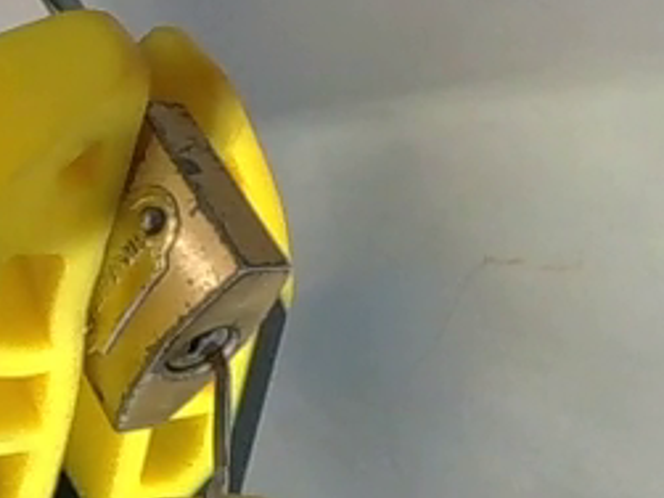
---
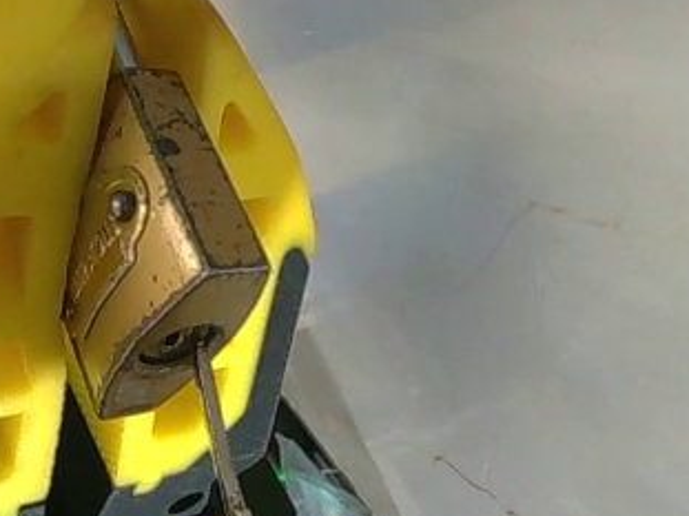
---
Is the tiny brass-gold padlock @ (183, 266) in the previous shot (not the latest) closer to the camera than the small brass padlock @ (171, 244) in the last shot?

No.

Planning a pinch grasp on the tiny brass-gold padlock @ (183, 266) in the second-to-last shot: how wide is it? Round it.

About 2 centimeters.

